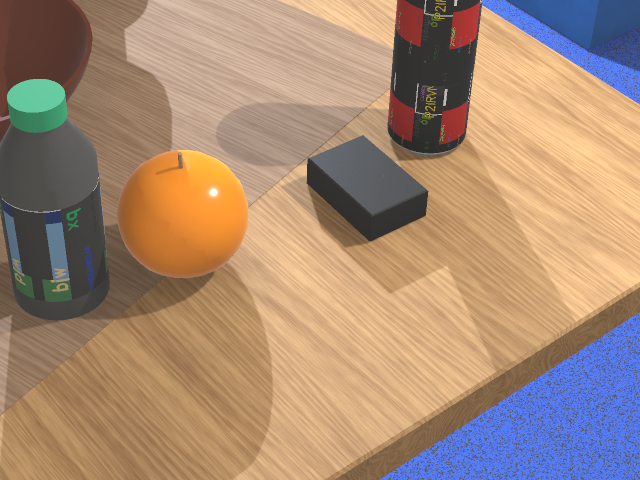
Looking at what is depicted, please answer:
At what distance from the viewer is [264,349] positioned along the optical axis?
778mm

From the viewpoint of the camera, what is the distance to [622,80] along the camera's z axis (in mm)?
2166

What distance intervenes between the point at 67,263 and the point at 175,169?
0.08 m

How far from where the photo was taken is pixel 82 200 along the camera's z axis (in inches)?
29.21

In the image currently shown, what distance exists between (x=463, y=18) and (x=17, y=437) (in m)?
0.36

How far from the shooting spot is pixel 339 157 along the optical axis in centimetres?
87.4

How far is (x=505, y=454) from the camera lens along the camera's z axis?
5.245 ft

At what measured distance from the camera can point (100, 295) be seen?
797mm

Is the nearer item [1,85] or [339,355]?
[339,355]

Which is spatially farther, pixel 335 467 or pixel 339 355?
pixel 339 355

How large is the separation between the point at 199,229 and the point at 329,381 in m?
0.11

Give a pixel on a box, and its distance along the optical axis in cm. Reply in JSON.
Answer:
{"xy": [367, 187], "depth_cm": 85.2}

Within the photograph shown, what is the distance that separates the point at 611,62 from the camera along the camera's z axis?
7.225 ft

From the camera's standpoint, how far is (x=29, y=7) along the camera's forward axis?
0.96 metres

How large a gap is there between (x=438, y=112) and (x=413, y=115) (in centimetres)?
1.7

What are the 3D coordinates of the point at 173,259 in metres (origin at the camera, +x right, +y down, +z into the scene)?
(-0.083, 0.011, 0.780)

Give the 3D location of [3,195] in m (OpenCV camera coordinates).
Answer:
(-0.170, -0.024, 0.738)

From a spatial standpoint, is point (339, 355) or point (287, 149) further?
point (287, 149)
